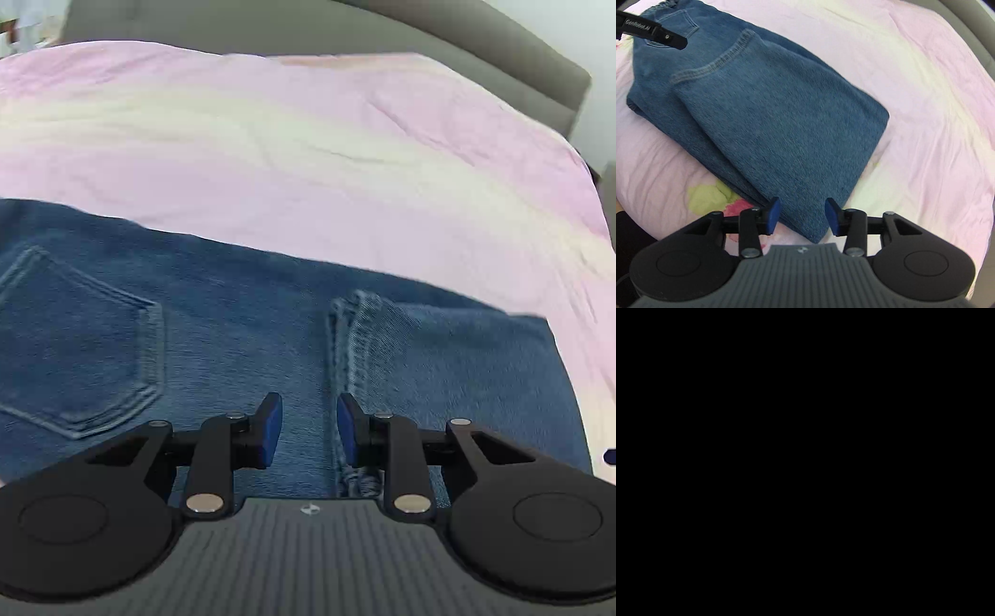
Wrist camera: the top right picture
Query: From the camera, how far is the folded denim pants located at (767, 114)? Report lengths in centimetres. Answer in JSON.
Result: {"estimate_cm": 21.5}
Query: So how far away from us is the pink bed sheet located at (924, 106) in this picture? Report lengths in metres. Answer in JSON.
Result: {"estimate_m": 0.310}
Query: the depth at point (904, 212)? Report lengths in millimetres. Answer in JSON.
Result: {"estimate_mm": 222}
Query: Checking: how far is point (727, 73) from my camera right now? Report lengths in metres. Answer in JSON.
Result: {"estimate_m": 0.219}
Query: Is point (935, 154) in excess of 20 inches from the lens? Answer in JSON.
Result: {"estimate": false}
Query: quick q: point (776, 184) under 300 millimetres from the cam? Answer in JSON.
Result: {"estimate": true}
